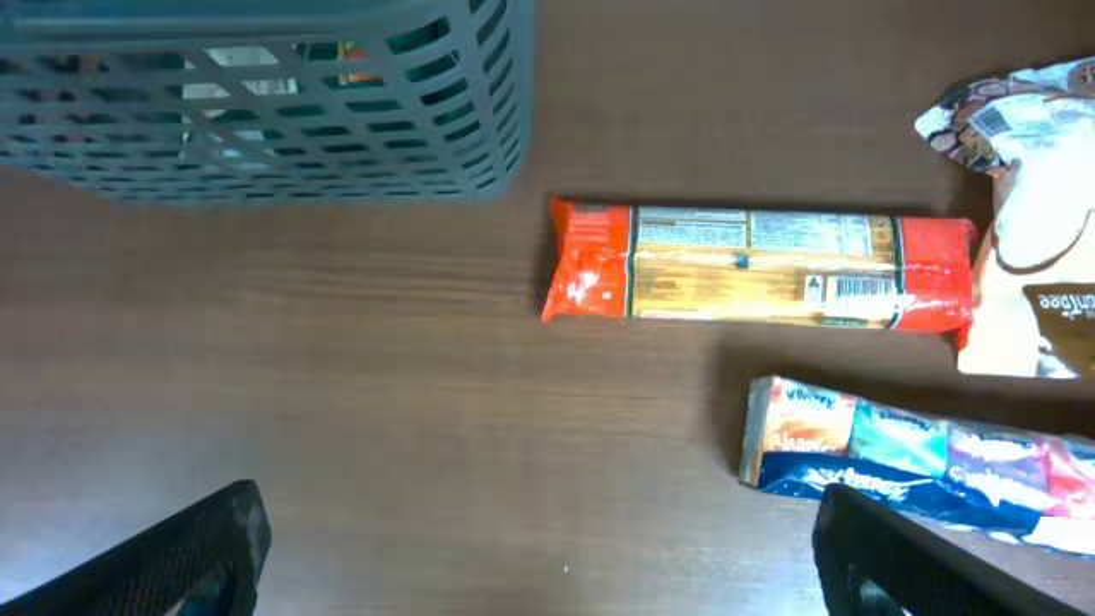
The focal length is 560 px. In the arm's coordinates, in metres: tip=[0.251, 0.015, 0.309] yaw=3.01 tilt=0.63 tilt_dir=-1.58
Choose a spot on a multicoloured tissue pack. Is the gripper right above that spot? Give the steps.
Multicoloured tissue pack: at (998, 479)
Going straight down, the gripper lands at: (581, 439)
Gap right in the picture ≈ 0.242 m
Gap up in the picture ≈ -0.017 m
Picture right, in the arm's axes = (cos(yaw), sin(yaw)) = (cos(3.01), sin(3.01)) = (-0.991, 0.131)
Picture up, in the arm's axes = (-sin(yaw), cos(yaw)) = (-0.131, -0.991)
Move = gap right * picture right + gap up * picture up = 0.242 * (-0.991, 0.131) + (-0.017) * (-0.131, -0.991) = (-0.238, 0.049) m
Target = tip + move = (0.251, 0.015) + (-0.238, 0.049) = (0.013, 0.064) m
Length of the move = sqrt((-0.238)^2 + 0.049^2) = 0.243 m
Lined up (within 0.02 m)? 0.243 >= 0.02, so no
